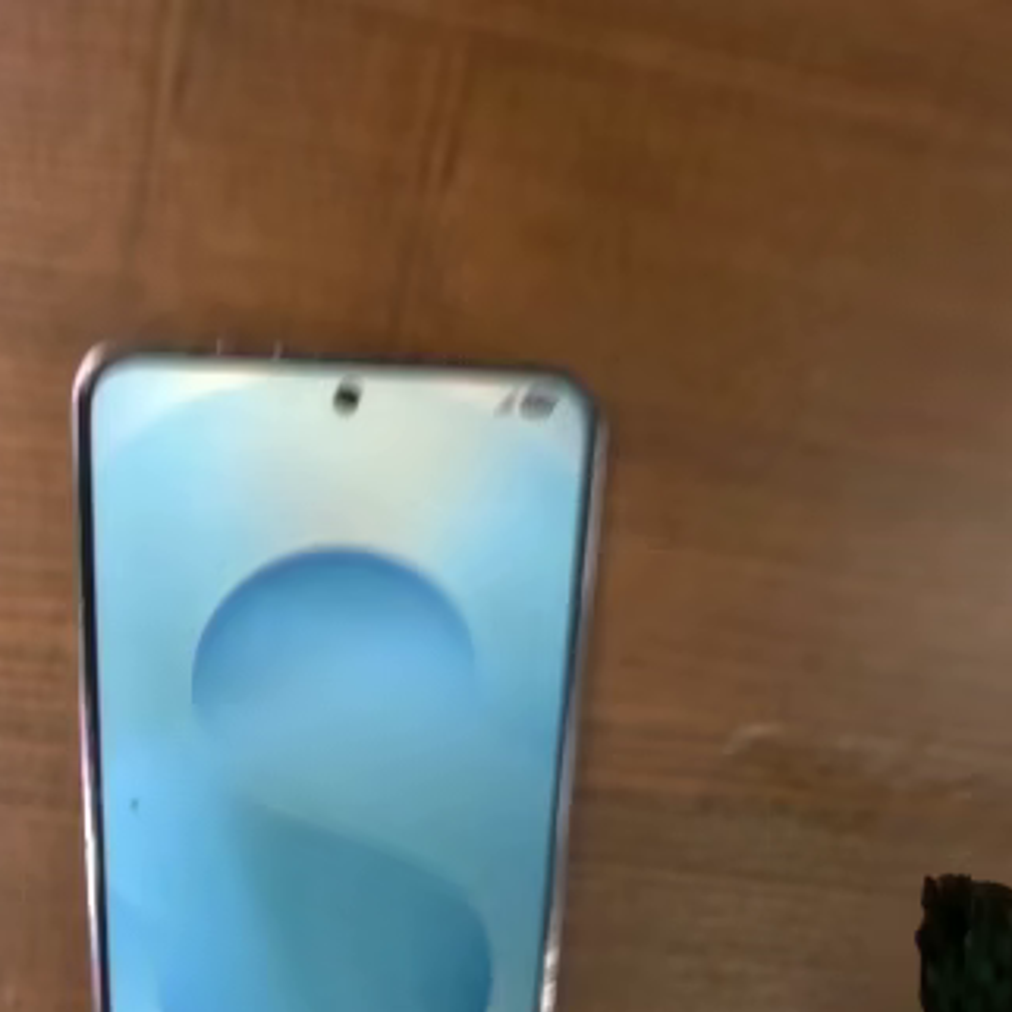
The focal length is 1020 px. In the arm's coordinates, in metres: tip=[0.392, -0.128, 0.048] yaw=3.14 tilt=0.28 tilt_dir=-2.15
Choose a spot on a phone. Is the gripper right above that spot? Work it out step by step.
Phone: at (337, 507)
Where the gripper would land: (401, 702)
Offset right in the image: about -0.009 m
Offset up in the image: about 0.029 m
Image right, in the arm's axes = (cos(yaw), sin(yaw)) = (cos(3.14), sin(3.14)) = (-1.000, 0.002)
Image up, in the arm's axes = (-sin(yaw), cos(yaw)) = (-0.002, -1.000)
Move = offset right * image right + offset up * image up = -0.009 * (-1.000, 0.002) + 0.029 * (-0.002, -1.000) = (0.009, -0.029) m
Target = tip + move = (0.392, -0.128) + (0.009, -0.029) = (0.401, -0.157) m
Length of the move = sqrt(0.009^2 + (-0.029)^2) = 0.030 m
Lined up (within 0.02 m)? 0.030 >= 0.02, so no
